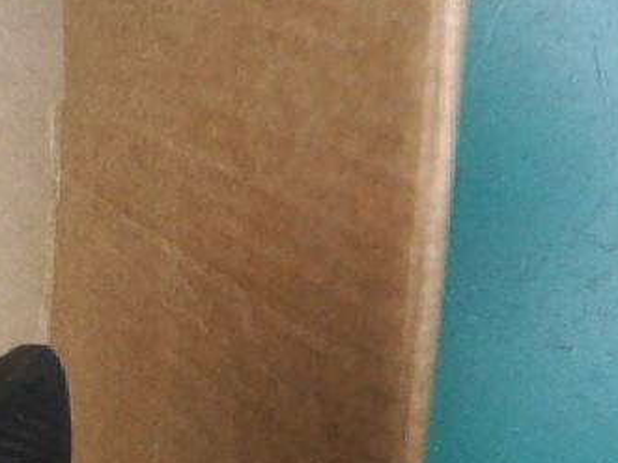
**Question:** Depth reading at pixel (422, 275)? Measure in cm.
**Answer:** 9.7 cm.

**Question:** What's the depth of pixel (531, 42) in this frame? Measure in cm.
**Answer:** 19.7 cm.

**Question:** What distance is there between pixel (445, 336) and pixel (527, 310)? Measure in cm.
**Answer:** 2.0 cm.

